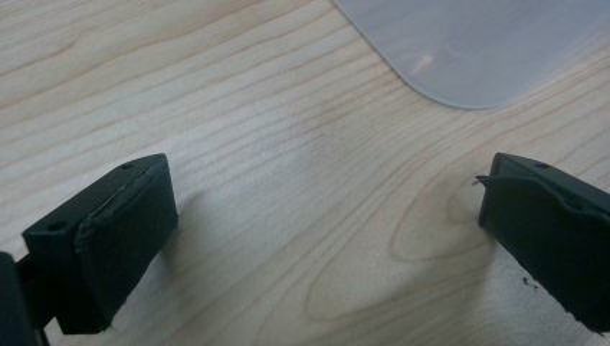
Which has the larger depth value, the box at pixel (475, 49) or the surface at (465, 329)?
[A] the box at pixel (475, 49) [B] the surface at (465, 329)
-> [A]
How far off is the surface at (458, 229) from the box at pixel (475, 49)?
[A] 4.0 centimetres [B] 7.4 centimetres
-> [B]
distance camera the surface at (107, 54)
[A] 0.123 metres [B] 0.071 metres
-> [A]
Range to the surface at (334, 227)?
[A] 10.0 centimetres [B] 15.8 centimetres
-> [A]
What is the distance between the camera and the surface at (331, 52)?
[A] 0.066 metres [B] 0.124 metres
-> [B]
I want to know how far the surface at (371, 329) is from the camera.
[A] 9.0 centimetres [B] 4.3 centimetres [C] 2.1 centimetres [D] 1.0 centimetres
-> [A]
